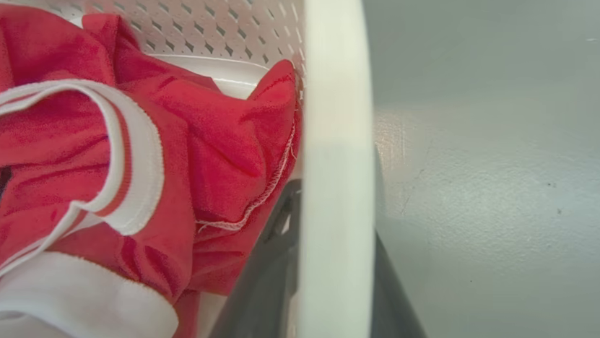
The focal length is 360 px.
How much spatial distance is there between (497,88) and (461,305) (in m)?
0.126

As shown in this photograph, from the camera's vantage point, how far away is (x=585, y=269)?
0.174 meters

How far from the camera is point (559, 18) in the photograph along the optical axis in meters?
0.189

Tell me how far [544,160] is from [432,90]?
7.4cm

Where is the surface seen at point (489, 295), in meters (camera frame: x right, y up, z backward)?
(0.106, -0.071, -0.187)

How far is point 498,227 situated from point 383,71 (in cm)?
11.4

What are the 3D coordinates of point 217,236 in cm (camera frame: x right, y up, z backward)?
(-3.8, -3.1, -16.9)

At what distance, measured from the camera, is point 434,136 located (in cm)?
20.6

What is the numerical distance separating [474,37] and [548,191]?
3.84 inches

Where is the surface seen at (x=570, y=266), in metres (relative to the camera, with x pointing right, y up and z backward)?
(0.145, -0.052, -0.177)

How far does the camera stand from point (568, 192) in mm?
180

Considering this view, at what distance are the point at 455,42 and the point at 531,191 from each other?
9.7 cm

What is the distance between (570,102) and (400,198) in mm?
108

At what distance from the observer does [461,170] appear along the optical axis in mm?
199

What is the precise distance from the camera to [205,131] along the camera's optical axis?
169 mm

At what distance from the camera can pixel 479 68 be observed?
7.95 inches

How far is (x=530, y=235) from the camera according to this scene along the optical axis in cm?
18.4

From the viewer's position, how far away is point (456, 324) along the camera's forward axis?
190 millimetres
